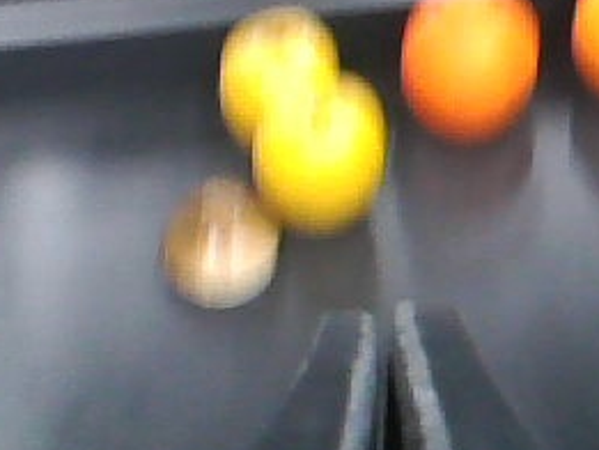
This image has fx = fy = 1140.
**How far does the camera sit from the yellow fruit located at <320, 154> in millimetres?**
661

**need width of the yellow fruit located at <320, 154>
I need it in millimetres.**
79

